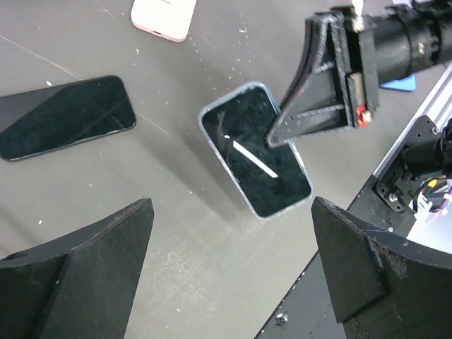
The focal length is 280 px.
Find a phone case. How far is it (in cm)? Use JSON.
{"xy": [302, 164], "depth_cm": 29.6}
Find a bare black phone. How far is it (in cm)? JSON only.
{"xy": [63, 116], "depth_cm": 31.6}
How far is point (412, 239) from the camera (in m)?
0.460
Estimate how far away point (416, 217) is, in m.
0.471
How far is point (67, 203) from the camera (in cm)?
30.9
